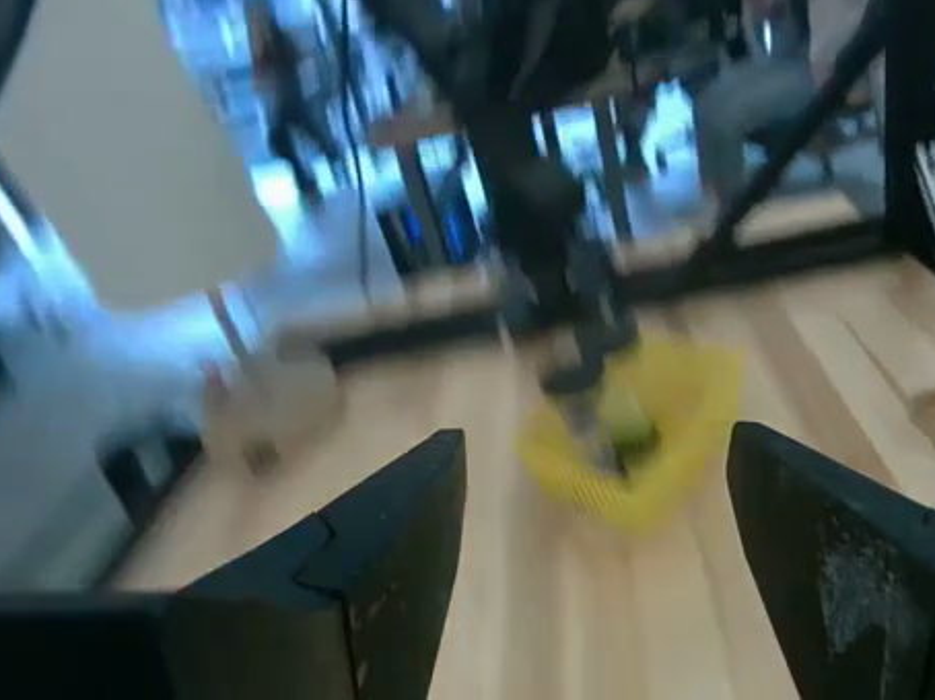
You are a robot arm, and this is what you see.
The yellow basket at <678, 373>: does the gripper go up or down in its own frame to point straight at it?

down

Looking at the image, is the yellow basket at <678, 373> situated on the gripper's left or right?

right

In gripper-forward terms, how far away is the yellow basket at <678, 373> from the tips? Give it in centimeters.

38.9 cm

